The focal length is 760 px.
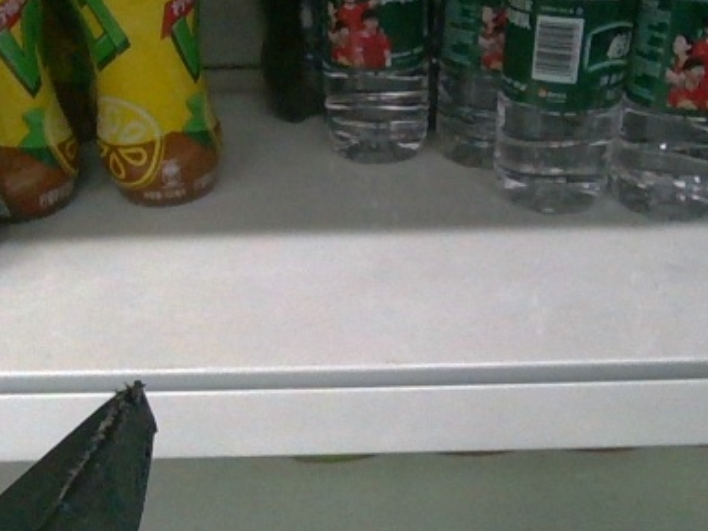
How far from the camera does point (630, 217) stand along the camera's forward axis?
39.9 centimetres

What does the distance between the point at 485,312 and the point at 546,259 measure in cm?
5.6

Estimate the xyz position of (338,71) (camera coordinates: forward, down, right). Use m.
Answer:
(0.439, -0.114, -0.009)

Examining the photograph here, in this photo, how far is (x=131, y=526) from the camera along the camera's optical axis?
0.307ft

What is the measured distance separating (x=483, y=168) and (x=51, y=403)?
27.7 cm

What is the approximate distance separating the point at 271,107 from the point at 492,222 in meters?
0.225

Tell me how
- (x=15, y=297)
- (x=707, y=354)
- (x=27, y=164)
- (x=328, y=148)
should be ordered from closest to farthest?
(x=707, y=354) < (x=15, y=297) < (x=27, y=164) < (x=328, y=148)

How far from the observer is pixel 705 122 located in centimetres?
36.0

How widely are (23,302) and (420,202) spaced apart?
20.8 centimetres

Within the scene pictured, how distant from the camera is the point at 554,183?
39.3cm

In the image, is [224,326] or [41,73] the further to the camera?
[41,73]

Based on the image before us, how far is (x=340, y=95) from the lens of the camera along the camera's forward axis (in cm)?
44.8

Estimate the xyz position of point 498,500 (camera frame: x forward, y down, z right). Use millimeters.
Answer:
(562, 178, 109)

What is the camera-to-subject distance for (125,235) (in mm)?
394

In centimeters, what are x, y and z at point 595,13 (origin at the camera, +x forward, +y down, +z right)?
(34.2, -11.7, 11.2)

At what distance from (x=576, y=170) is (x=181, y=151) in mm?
209

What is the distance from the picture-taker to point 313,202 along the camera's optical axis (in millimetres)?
424

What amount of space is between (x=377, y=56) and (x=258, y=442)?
232 millimetres

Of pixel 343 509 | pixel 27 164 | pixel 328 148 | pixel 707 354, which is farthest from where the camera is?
pixel 343 509

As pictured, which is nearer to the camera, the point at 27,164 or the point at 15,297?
the point at 15,297

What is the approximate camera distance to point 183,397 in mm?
295

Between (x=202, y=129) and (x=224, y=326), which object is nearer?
(x=224, y=326)

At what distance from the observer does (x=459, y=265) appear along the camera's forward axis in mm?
364
